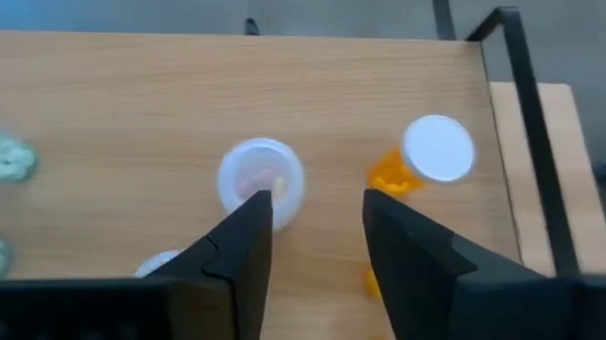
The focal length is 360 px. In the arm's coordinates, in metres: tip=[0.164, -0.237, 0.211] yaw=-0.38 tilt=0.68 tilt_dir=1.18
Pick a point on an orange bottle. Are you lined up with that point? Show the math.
Orange bottle: at (431, 154)
Where the gripper would land if it went straight down: (310, 227)
Offset right in the picture ≈ 0.041 m
Offset up in the picture ≈ 0.021 m
Picture right, in the arm's axes = (cos(yaw), sin(yaw)) = (cos(-0.38), sin(-0.38)) = (0.929, -0.371)
Picture up, in the arm's axes = (-sin(yaw), cos(yaw)) = (0.371, 0.929)
Move = offset right × picture right + offset up × picture up = 0.041 × (0.929, -0.371) + 0.021 × (0.371, 0.929) = (0.046, 0.004) m
Goal = tip + move = (0.164, -0.237) + (0.046, 0.004) = (0.210, -0.233) m
Length of the move = √(0.046² + 0.004²) = 0.046 m
Lined up (within 0.02 m)? 0.046 ≥ 0.02, so no
